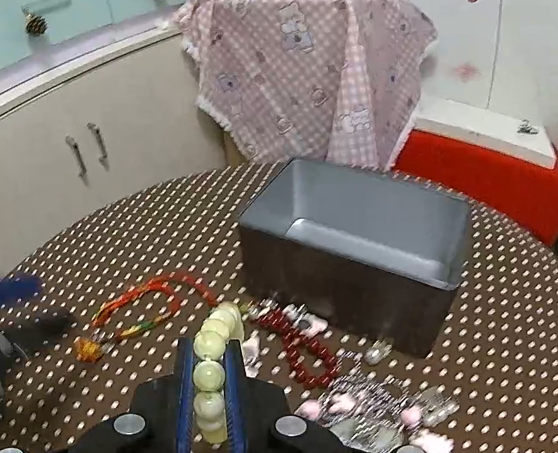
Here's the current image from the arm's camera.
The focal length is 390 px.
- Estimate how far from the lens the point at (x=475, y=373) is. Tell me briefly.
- It's 224 mm away.
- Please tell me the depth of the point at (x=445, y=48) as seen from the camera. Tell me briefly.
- That's 1359 mm.
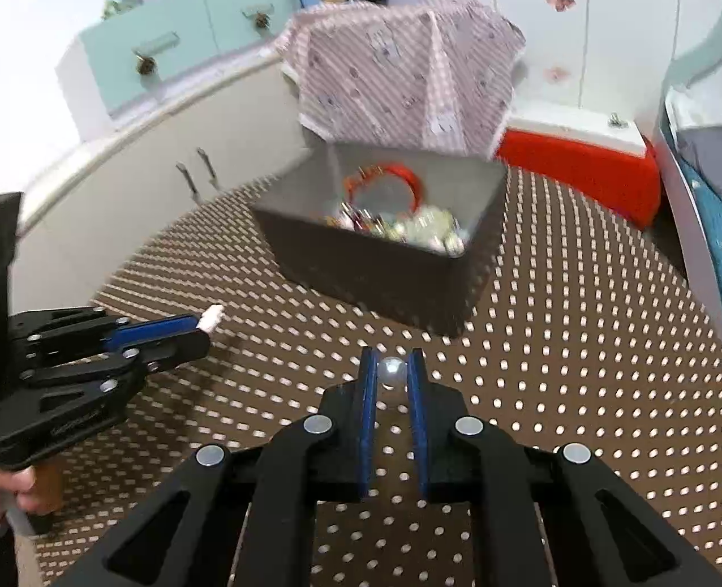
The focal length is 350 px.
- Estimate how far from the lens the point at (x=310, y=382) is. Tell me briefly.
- It's 198 mm away.
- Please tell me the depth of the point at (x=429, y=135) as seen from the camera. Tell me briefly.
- That's 810 mm.
